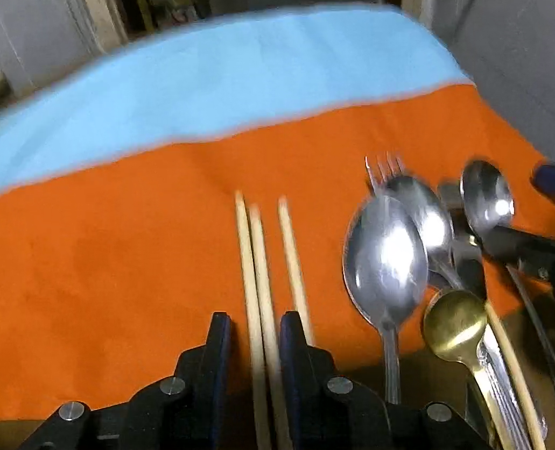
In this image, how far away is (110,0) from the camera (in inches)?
18.36

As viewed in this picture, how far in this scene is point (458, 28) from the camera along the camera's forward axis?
670 millimetres

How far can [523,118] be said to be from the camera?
59.3 cm

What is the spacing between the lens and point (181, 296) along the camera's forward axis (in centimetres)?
13.7

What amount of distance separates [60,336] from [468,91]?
12.34 inches

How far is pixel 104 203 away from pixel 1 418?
135mm

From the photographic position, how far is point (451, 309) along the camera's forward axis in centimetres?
11.6

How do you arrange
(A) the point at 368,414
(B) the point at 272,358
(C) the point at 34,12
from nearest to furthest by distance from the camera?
(A) the point at 368,414 → (B) the point at 272,358 → (C) the point at 34,12

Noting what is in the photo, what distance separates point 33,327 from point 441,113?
281 millimetres

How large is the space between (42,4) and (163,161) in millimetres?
550

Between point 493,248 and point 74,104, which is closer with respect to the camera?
point 493,248

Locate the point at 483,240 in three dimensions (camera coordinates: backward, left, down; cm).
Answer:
(-14.3, -10.4, 0.7)

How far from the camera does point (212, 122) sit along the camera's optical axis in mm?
210

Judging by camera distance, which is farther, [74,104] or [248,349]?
[74,104]

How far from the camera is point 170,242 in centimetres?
15.5

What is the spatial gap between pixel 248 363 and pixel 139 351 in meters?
0.047

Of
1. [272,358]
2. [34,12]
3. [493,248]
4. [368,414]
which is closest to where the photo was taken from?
[368,414]

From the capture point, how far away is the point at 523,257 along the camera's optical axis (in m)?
0.119

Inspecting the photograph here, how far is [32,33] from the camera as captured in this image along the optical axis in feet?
1.366

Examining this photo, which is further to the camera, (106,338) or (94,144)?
(94,144)

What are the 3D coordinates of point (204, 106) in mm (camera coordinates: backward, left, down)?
(-218, 50, -84)

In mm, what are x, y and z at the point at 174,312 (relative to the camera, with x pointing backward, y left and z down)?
(-133, 44, 37)

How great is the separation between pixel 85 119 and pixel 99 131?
0.025 metres
